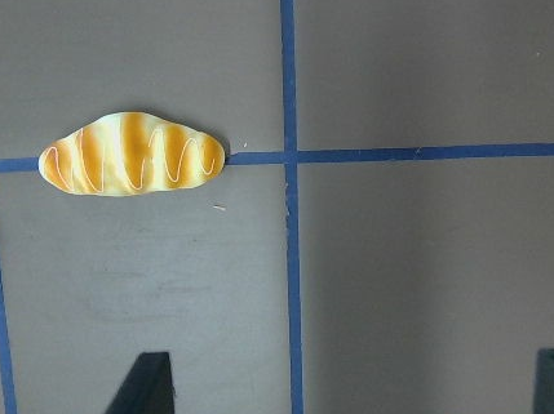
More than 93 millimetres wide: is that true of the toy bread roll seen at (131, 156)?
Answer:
No.
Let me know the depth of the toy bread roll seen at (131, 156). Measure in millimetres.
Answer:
443 millimetres.
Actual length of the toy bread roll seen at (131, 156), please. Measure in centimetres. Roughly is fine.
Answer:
14 centimetres.
